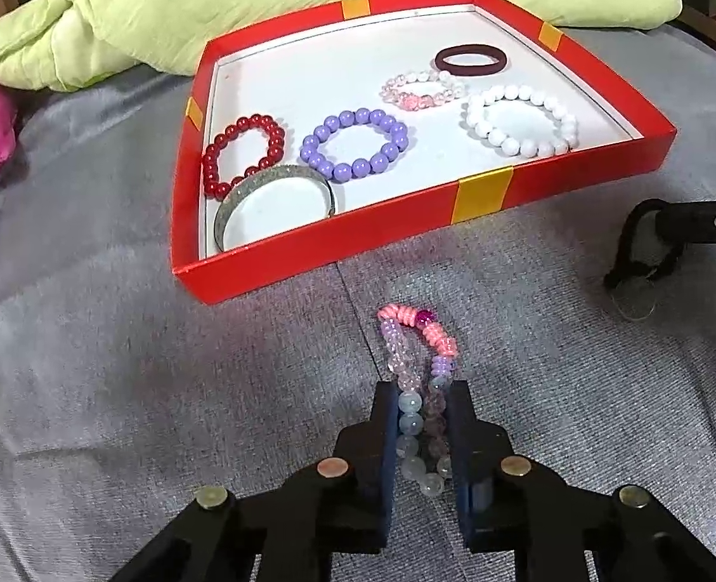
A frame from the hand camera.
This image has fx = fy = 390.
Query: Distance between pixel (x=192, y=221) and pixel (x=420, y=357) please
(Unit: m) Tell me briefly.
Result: It comes to 0.131 m.
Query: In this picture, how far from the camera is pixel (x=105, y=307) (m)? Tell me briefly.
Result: Somewhere near 0.176 m.
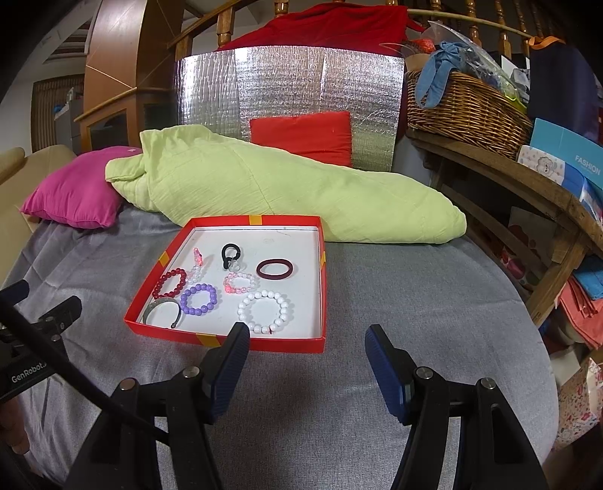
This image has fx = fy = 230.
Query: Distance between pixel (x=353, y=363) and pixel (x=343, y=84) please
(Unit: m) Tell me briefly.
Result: It comes to 0.987 m.
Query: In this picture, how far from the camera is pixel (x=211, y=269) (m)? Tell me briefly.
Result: Somewhere near 0.351 m.
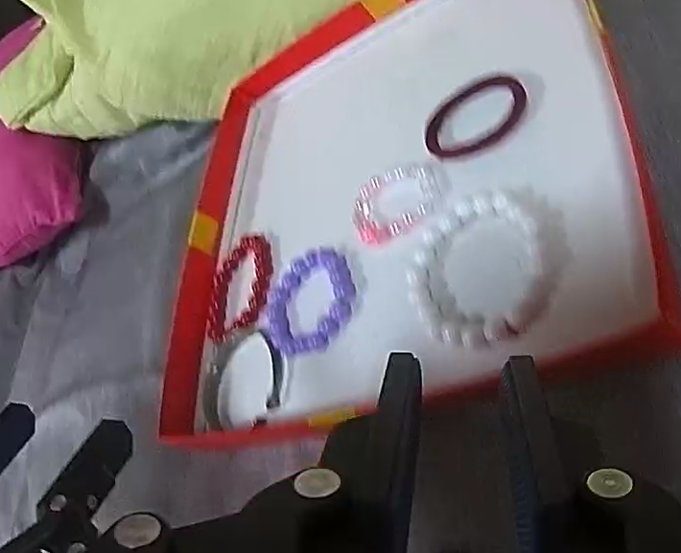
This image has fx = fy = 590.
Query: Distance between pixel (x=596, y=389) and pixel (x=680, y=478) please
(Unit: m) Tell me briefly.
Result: It comes to 0.043 m.
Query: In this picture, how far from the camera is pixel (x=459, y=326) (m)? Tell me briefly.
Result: Somewhere near 0.223 m.
